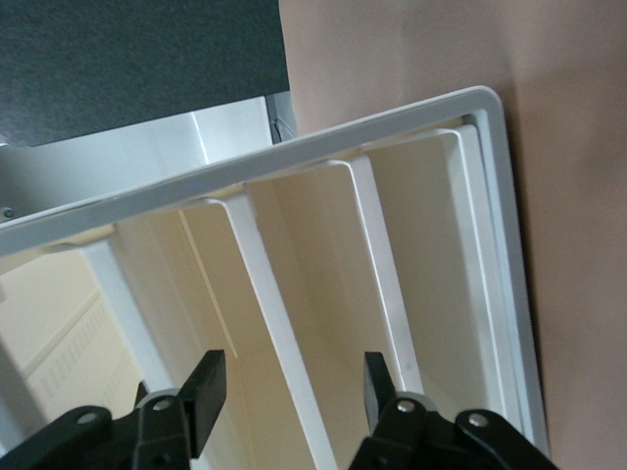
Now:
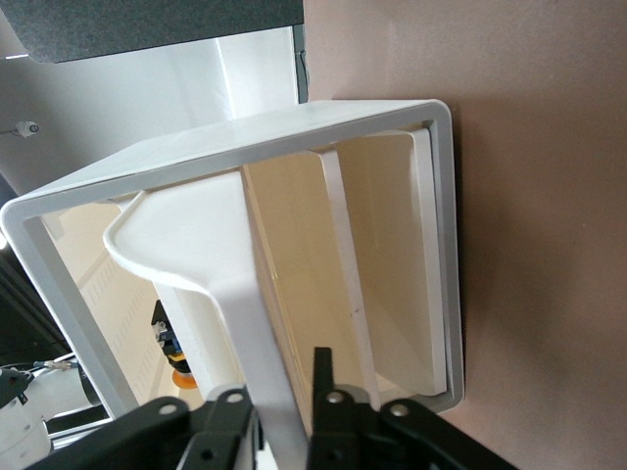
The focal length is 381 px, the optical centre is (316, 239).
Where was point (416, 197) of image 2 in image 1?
[464, 212]
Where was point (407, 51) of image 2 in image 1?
[423, 54]
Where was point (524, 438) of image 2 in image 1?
out of view
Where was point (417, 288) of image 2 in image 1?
[472, 329]
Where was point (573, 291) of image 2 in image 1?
out of view
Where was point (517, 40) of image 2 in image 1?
out of view
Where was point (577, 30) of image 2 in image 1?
out of view
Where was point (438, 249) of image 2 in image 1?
[500, 274]
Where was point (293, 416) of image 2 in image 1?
out of view
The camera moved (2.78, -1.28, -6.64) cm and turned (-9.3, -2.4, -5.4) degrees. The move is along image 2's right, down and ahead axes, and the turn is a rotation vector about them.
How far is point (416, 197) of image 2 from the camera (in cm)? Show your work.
Same point in image 1: (464, 212)
Lens distortion: small
Without the rotation = (464, 212) rotated by (9.3, 2.4, 5.4) degrees = (491, 163)
Parallax in x = 491 - 416 = 75 px
Pixels from centre = 491 - 316 = 175 px
Depth = (focal length * move right - pixels from centre * move ahead) / parallax = (381 * 2.78 - 175 * (-6.64)) / 75 = (1059.18 - (-1162)) / 75 = 2221.18 / 75 = 29.6 cm
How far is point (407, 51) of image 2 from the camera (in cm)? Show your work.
Same point in image 1: (423, 54)
Lens distortion: small
Without the rotation = (423, 54) rotated by (9.3, 2.4, 5.4) degrees = (474, -20)
Parallax in y = -20 - 51 = -71 px
Pixels from centre = -20 - 239 = -259 px
Depth = (focal length * move down - pixels from centre * move ahead) / parallax = (381 * (-1.28) - (-259) * (-6.64)) / (-71) = (-487.68 - 1719.76) / (-71) = -2207.44 / (-71) = 31.1 cm
